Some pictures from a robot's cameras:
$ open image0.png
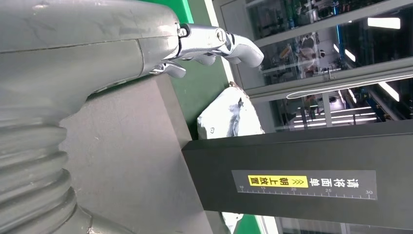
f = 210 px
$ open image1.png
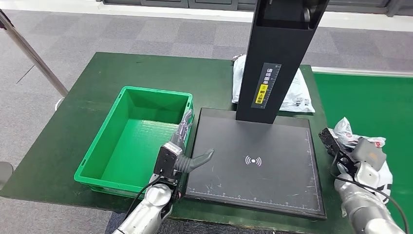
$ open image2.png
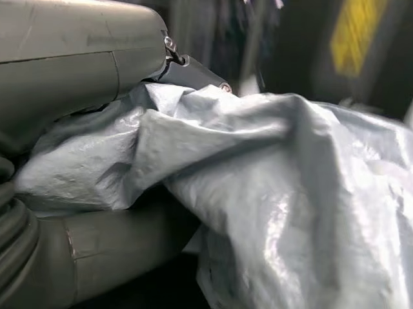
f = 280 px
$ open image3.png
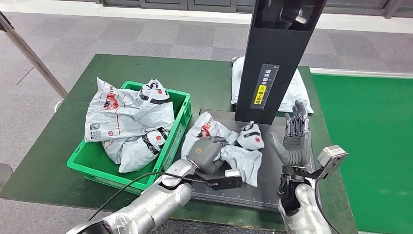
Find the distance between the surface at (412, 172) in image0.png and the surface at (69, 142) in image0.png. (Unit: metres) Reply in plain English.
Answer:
Between the surface at (412, 172) in image0.png and the surface at (69, 142) in image0.png, the distance is 0.364m.
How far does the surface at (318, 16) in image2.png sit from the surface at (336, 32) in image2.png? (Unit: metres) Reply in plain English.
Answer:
As the crow flies, the surface at (336, 32) in image2.png to the surface at (318, 16) in image2.png is 0.020m.
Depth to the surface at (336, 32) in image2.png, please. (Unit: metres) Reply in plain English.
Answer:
The distance from the camera to the surface at (336, 32) in image2.png comes out to 0.225m.
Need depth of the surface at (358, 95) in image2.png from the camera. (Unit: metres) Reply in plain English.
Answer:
From where the picture was taken, the surface at (358, 95) in image2.png is about 0.241m away.
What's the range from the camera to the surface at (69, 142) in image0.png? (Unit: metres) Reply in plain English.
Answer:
The estimated depth of the surface at (69, 142) in image0.png from the camera is 0.203m.
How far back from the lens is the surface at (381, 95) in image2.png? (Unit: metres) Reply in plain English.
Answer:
The z-distance from the camera to the surface at (381, 95) in image2.png is 0.238m.
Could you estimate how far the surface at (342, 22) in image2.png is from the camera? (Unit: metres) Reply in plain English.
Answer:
The depth of the surface at (342, 22) in image2.png is 0.222m.
